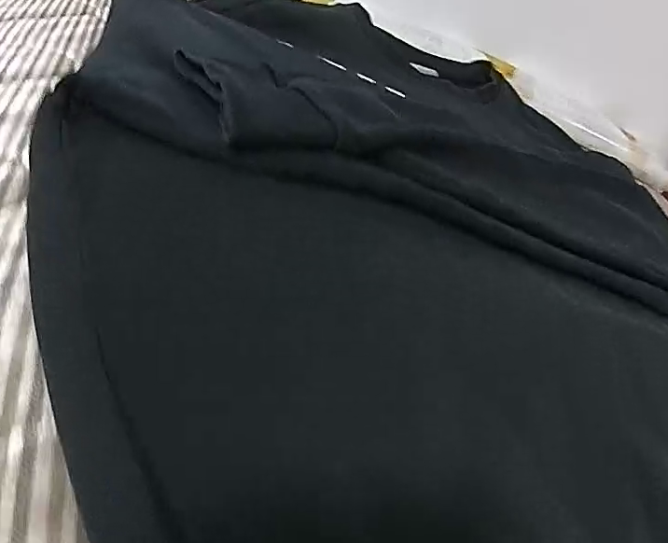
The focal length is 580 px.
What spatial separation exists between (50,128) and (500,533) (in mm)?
240

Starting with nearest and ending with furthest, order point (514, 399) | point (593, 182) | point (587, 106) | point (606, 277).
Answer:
point (514, 399) → point (606, 277) → point (593, 182) → point (587, 106)

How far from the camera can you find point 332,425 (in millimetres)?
168

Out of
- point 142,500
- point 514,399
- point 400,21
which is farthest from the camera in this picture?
point 400,21

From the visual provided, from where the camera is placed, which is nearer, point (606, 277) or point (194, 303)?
point (194, 303)

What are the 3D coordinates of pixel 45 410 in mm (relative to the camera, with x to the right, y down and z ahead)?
(-77, 36, 136)

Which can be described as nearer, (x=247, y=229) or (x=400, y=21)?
(x=247, y=229)

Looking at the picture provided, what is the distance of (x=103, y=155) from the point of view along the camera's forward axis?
23.7 cm

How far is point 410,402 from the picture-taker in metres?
0.19

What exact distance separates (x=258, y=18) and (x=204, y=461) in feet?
1.42

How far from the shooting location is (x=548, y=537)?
171 millimetres

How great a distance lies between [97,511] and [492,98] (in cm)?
56.2

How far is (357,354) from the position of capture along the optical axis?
19.7 cm

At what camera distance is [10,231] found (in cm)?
18.6

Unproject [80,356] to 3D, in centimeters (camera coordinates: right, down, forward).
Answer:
(-7.1, 2.3, 14.9)

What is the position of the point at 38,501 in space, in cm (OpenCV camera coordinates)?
(-7.0, 5.4, 11.6)

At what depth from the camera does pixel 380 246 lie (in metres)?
0.26

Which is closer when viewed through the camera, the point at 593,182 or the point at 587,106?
the point at 593,182

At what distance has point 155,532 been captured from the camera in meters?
0.12

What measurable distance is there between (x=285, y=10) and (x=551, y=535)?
1.506 feet

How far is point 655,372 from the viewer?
0.965 feet

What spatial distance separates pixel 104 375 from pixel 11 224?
0.08 meters

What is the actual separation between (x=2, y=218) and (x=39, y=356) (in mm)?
73
